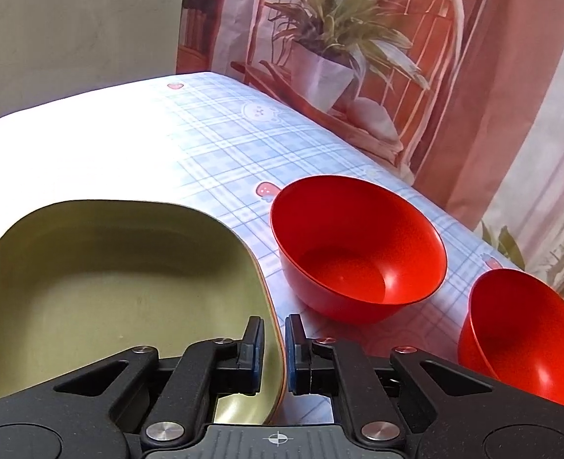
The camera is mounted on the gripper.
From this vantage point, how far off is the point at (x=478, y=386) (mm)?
That's 71 mm.
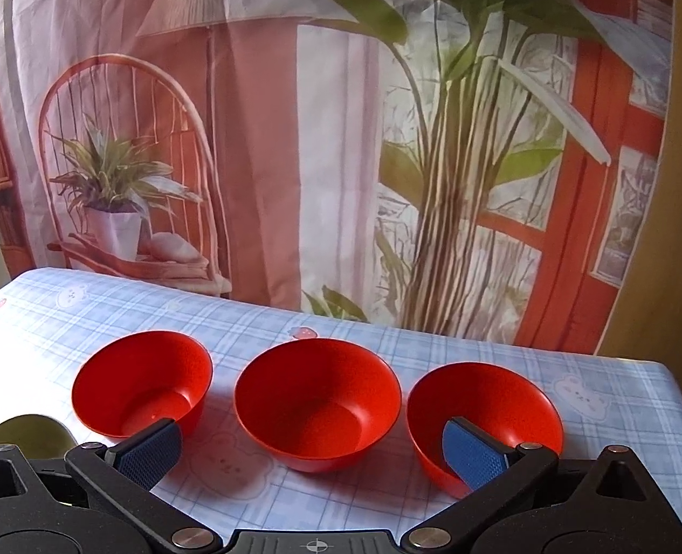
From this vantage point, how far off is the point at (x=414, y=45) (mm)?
That's 365 mm.
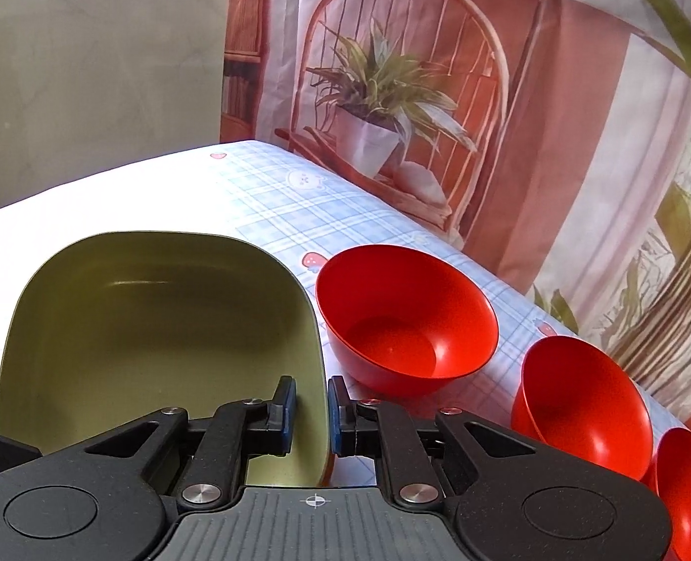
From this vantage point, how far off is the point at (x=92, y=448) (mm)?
That's 58 mm.
